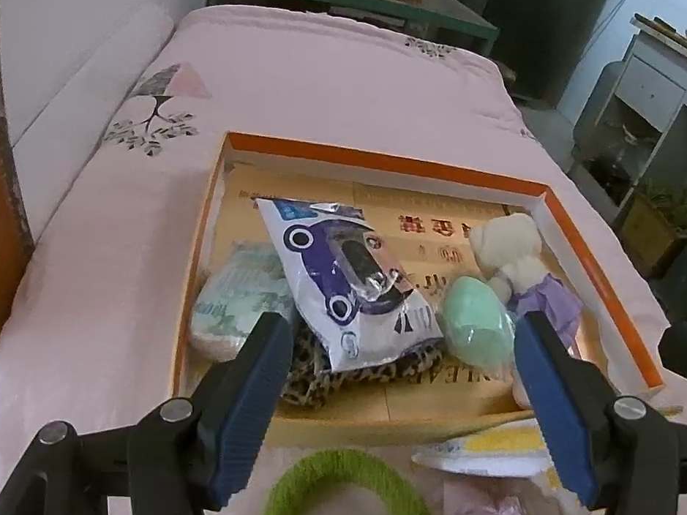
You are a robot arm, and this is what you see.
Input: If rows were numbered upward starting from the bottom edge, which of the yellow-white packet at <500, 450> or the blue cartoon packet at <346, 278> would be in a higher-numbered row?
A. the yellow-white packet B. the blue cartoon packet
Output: B
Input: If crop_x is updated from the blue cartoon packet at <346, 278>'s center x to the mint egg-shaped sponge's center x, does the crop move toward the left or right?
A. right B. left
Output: A
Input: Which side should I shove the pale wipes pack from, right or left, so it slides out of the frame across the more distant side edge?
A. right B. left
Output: B
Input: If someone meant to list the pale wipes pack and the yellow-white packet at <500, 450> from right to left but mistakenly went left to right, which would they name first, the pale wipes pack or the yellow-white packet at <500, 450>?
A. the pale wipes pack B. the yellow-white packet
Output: A
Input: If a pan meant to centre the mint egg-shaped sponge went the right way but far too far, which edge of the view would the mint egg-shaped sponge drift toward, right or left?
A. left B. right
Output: A
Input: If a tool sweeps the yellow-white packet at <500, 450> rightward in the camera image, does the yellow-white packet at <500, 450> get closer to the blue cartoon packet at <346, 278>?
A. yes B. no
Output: B
